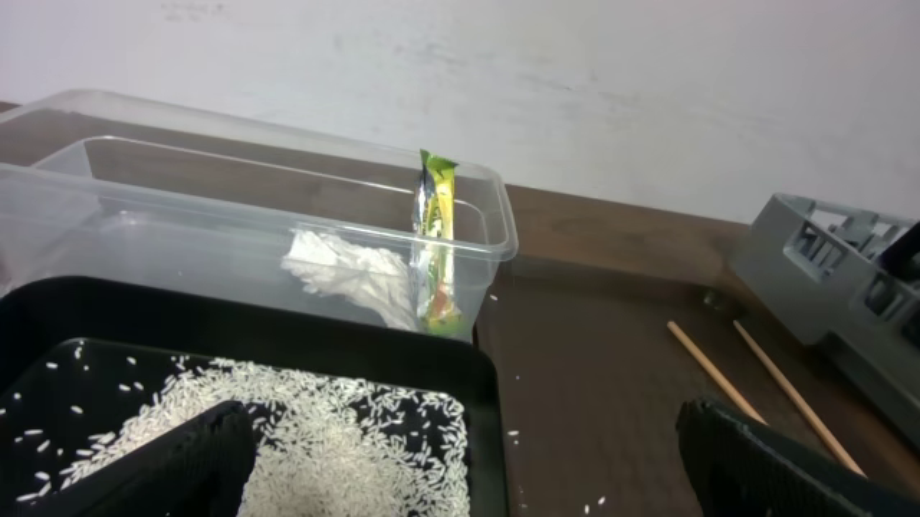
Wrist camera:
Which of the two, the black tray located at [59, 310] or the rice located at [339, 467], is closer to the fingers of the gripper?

The rice

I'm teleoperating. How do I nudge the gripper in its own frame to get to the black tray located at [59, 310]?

Left 23.0 cm; down 7.0 cm; forward 15.1 cm

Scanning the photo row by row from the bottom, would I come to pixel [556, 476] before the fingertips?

Yes

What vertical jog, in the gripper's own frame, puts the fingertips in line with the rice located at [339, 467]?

Down 13.7 cm

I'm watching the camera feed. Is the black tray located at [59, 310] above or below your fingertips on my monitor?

Above

